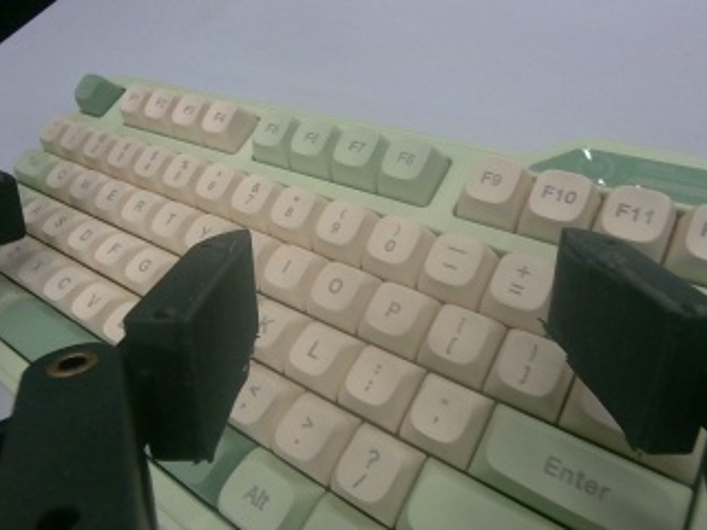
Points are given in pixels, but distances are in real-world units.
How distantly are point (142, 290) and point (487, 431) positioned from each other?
11.9 centimetres

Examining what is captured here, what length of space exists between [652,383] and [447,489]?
0.05 meters

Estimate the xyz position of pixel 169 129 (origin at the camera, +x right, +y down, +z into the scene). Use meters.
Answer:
(-0.078, -0.058, 0.207)

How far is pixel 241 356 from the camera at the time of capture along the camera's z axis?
89mm

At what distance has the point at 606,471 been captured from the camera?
95 mm

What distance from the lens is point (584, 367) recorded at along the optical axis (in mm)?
85

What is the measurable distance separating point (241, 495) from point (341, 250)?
70 mm

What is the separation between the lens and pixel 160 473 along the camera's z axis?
0.12 meters

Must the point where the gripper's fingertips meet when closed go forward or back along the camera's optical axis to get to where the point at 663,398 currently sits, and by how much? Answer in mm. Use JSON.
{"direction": "back", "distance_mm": 45}

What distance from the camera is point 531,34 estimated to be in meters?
0.23

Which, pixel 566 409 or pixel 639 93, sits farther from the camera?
pixel 639 93

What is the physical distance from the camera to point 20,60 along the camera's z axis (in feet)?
1.24

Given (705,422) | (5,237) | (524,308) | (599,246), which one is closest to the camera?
(705,422)

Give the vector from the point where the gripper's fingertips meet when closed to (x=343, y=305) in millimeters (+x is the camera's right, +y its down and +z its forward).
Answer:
(-15, 5, 21)

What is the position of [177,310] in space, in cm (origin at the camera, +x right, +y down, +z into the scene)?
(-2.5, 0.6, 7.0)

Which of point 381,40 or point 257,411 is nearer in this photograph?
point 257,411

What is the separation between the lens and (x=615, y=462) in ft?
0.31

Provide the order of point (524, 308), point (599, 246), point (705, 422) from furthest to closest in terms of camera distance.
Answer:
point (524, 308)
point (599, 246)
point (705, 422)

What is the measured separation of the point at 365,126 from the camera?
0.16 meters

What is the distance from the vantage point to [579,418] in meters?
0.10

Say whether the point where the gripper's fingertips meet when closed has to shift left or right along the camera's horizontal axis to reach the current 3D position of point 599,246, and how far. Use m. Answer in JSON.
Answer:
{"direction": "right", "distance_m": 0.033}

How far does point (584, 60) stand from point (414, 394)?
0.571 ft

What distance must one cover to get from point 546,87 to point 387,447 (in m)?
0.17

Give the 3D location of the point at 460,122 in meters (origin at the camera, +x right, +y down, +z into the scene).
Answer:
(0.047, -0.062, 0.207)

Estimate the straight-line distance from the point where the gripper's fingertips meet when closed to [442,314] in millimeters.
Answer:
16

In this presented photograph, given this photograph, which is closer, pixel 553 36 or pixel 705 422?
pixel 705 422

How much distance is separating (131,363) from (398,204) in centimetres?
9.9
